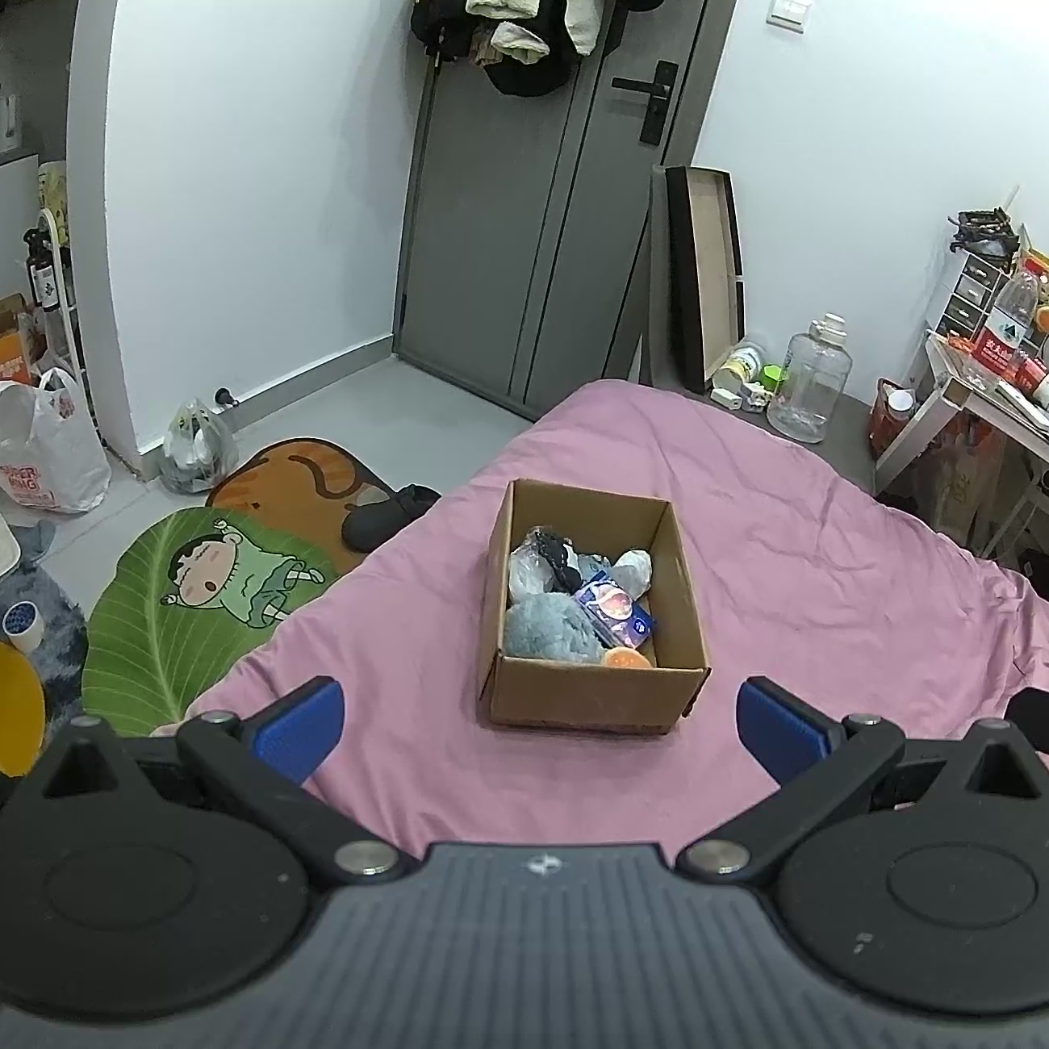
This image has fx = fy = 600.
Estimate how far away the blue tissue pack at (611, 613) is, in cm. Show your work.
Real size ≈ 7.2 cm
Edges: (584, 585), (641, 644)
Size in the image = √((641 − 584)² + (644 − 585)²) = 82 px
Depth = focal length × real size / size in the image = 600 × 7.2 / 82 = 52.7 cm
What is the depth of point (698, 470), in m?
0.771
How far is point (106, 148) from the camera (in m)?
0.713
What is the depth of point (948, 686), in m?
0.556
